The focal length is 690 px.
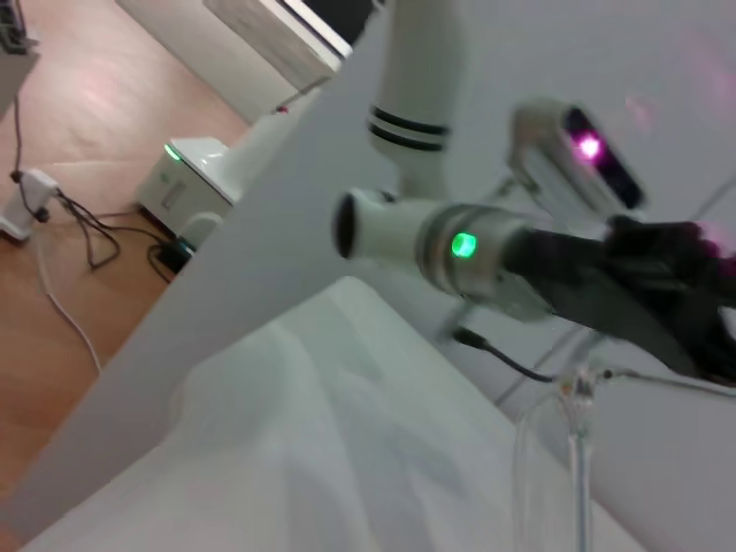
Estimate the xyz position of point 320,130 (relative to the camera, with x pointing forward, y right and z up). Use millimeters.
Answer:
(796, -63, 170)

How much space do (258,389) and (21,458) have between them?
96.3cm

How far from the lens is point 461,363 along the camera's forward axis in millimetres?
804

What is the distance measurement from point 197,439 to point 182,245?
1.80 metres

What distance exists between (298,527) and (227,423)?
0.07m

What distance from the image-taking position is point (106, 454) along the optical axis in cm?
96.8

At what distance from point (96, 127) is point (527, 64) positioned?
2.06m

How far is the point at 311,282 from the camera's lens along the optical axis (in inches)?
32.90

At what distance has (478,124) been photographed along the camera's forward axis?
2.456ft

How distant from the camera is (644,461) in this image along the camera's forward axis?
2.534 feet

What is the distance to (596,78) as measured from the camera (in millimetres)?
709

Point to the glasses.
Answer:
[572, 461]

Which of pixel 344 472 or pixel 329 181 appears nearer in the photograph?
pixel 344 472

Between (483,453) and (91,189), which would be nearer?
(483,453)

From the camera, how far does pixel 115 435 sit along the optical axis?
957 millimetres

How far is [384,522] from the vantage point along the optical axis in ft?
1.48

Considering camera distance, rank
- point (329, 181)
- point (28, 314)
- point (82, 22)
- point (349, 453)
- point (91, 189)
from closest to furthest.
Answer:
point (349, 453) < point (329, 181) < point (28, 314) < point (91, 189) < point (82, 22)

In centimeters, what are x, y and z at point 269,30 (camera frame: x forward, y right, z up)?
(519.7, -78.7, 184.7)
